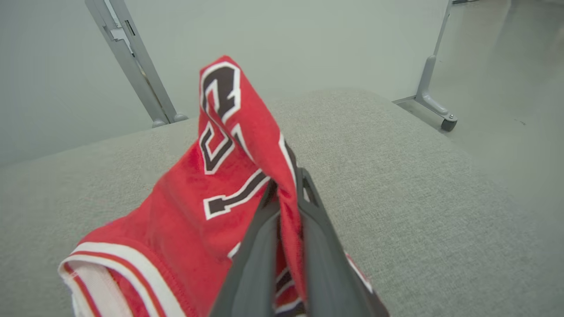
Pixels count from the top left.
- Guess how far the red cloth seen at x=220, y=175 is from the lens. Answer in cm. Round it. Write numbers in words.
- Eleven centimetres
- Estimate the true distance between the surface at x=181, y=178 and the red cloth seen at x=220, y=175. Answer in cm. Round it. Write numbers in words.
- Three centimetres
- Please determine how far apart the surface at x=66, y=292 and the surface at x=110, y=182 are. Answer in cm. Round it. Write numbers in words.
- Thirteen centimetres
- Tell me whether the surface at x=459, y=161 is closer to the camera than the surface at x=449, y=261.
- No
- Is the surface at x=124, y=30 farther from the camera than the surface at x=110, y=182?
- Yes
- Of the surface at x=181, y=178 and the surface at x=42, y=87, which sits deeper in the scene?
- The surface at x=42, y=87
